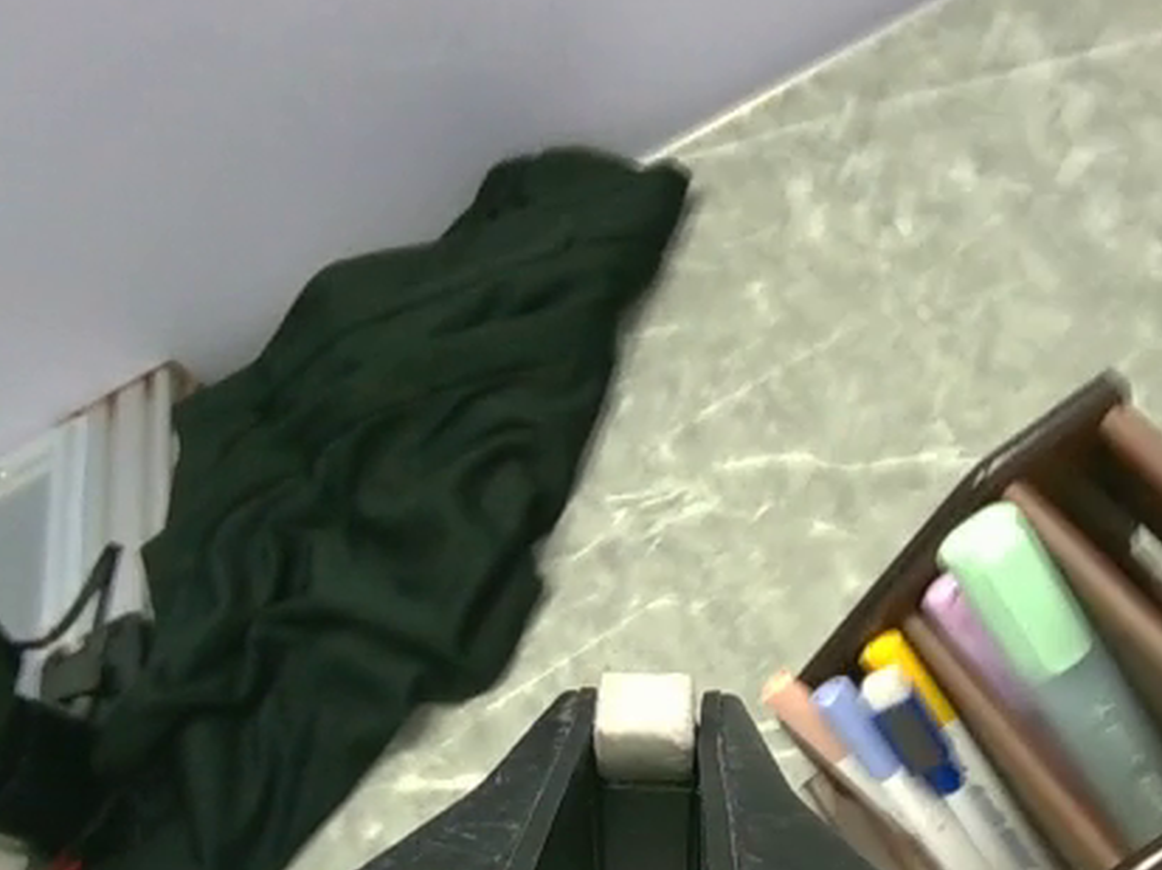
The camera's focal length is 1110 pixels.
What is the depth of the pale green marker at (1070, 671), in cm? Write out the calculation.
Real span ≈ 2.2 cm
Edge pixels: (1034, 696), (1104, 650)
Span in the image = √((1104 − 1034)² + (696 − 650)²) = 84 px
Depth = focal length × real span / span in the image = 1110 × 2.2 / 84 = 29.1 cm
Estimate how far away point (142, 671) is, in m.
0.55
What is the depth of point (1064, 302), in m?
0.48
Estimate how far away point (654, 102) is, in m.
0.67
